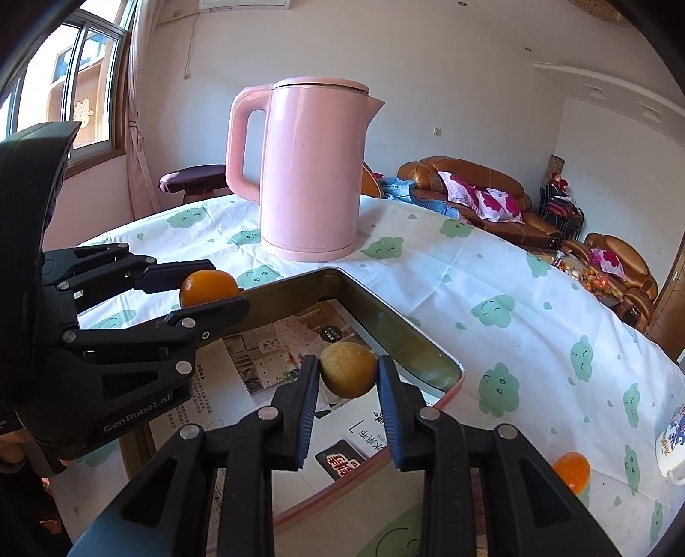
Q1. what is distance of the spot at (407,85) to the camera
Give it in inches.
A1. 75.8 inches

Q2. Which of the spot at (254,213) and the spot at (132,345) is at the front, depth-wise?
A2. The spot at (132,345)

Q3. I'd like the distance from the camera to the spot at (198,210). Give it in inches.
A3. 14.6 inches

